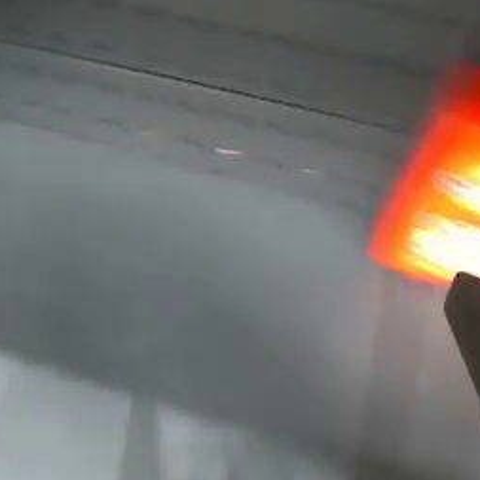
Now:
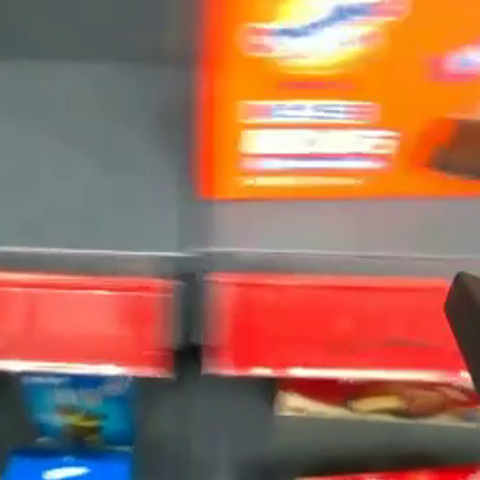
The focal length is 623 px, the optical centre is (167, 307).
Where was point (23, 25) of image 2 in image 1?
[191, 357]
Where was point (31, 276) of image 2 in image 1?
out of view
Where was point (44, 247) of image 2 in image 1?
out of view
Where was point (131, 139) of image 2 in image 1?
out of view
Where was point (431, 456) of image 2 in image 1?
out of view
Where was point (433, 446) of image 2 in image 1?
out of view
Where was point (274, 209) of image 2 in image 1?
out of view
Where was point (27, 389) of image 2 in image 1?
out of view
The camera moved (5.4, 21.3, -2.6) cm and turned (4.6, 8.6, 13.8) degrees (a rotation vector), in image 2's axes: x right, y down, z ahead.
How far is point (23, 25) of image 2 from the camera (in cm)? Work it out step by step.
In image 1: (191, 357)
Lens distortion: small
Without the rotation = (191, 357) rotated by (-4.6, -8.6, -13.8) degrees = (115, 412)
Parallax in y = 412 - 25 = 387 px
Pixels from centre = 412 - 307 = 105 px
Depth = (focal length * move down - pixels from centre * move ahead) / parallax = (623 * 21.3 - 105 * (-2.6)) / 387 = (13269.9 - (-273)) / 387 = 13542.9 / 387 = 35.0 cm
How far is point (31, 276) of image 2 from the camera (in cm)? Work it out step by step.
In image 1: out of view, so can't triangulate
Estimated depth ≈ 23.3 cm
